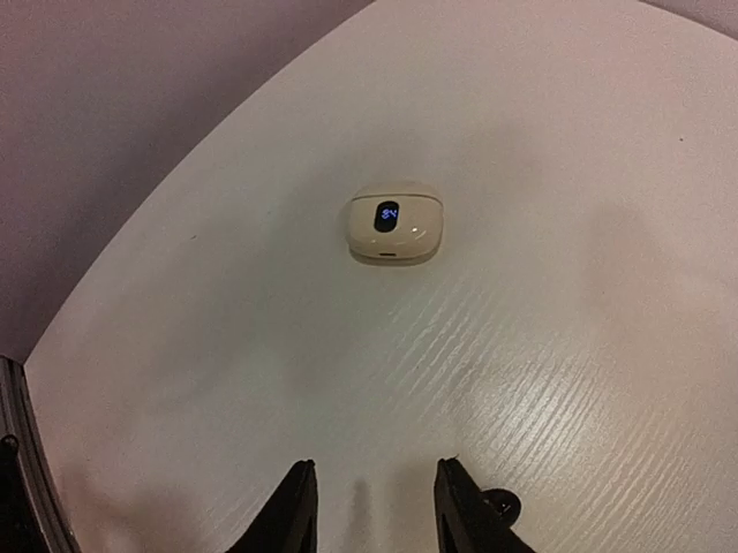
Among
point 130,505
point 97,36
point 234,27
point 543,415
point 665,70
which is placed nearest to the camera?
point 543,415

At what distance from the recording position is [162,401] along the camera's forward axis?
0.22 m

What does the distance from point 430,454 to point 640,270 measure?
5.56 inches

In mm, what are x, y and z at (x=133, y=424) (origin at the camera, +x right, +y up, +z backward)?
(-162, -102, -221)

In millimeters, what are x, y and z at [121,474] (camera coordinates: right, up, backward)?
(-169, -135, -206)

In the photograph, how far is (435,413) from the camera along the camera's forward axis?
174 millimetres

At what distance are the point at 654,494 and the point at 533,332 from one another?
0.10 meters

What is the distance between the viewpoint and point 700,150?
18.8 centimetres

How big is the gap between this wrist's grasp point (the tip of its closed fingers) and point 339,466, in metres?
0.09

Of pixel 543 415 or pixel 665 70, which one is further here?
pixel 665 70

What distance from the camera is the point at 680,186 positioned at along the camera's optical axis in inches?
7.20

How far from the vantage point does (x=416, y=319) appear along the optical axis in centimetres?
19.9

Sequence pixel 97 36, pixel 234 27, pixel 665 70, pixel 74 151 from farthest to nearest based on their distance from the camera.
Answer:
pixel 234 27 > pixel 74 151 > pixel 97 36 > pixel 665 70

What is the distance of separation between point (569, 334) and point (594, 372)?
0.074ft

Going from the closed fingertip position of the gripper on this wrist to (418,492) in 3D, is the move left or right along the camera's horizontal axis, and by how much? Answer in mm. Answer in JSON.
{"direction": "right", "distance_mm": 20}

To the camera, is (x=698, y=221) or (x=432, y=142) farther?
(x=432, y=142)

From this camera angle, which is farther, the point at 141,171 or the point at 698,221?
the point at 141,171

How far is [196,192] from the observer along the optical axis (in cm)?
30.6

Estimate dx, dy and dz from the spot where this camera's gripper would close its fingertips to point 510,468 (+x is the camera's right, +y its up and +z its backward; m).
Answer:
(0.060, -0.032, -0.059)

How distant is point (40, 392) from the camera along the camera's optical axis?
0.875ft

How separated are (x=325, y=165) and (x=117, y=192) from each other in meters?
0.26

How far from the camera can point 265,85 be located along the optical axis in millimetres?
356

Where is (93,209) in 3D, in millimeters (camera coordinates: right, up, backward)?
(-297, 71, -346)

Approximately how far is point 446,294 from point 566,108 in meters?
0.16

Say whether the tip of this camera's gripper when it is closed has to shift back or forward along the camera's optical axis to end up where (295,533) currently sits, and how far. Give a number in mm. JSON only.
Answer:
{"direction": "back", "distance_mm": 26}

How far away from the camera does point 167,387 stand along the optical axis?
8.91 inches

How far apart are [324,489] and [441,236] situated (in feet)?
0.48
